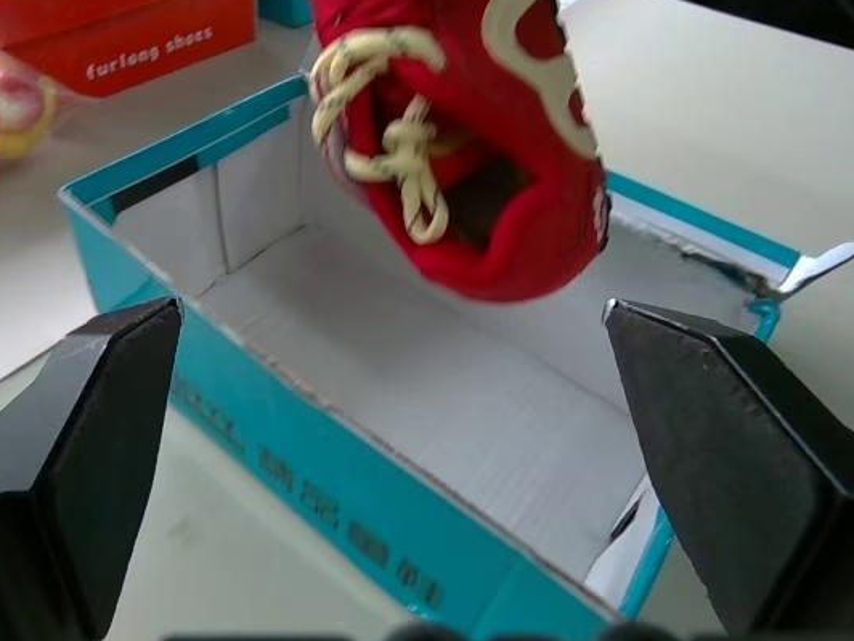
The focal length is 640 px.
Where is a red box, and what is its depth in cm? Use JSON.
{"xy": [106, 29], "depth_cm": 36.5}
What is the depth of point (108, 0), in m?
0.358
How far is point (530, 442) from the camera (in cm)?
24.1
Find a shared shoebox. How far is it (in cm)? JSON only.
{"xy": [448, 432], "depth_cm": 24.2}
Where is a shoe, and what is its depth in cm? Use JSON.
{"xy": [445, 85], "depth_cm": 14.6}
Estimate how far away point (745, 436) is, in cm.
6.8
